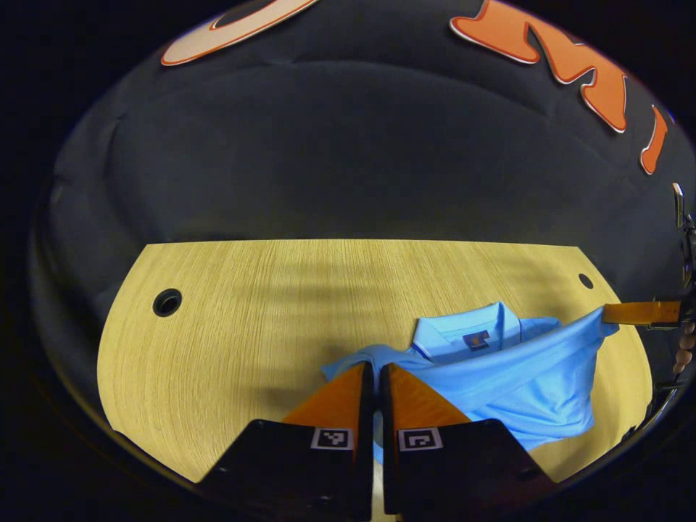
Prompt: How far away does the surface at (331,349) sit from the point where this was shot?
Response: 24.9 centimeters.

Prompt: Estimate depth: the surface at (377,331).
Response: 27.0 centimeters.

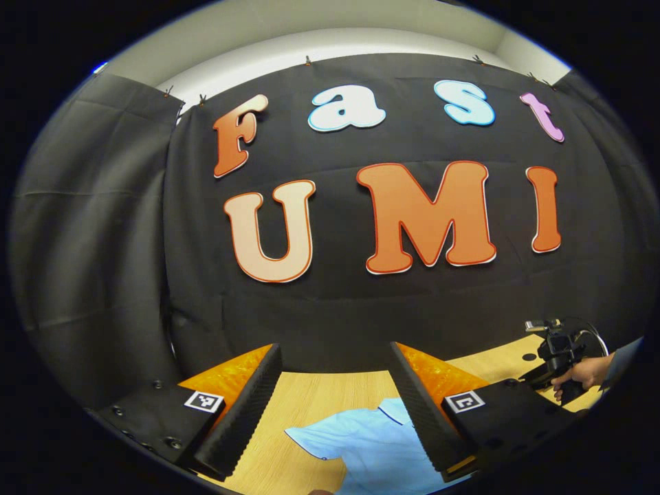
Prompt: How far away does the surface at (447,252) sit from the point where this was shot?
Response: 52.5 centimeters.

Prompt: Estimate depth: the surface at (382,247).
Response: 56.4 centimeters.

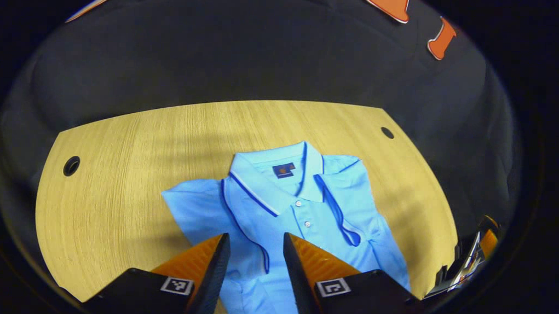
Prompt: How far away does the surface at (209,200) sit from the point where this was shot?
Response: 22.2 centimeters.

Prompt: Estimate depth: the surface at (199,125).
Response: 32.2 centimeters.

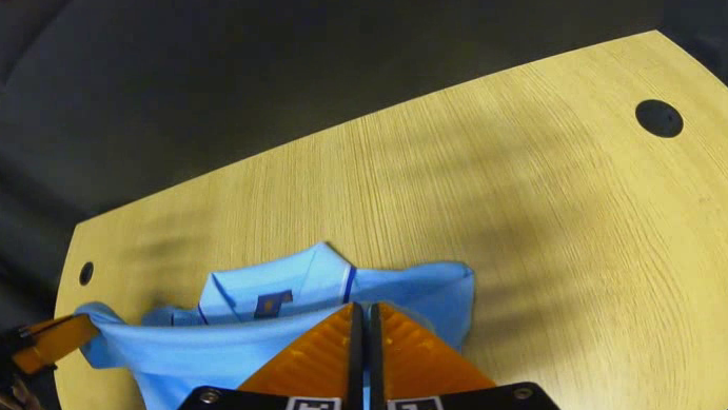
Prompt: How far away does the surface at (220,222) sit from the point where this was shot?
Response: 35.6 centimeters.

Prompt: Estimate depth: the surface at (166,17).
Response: 18.8 centimeters.

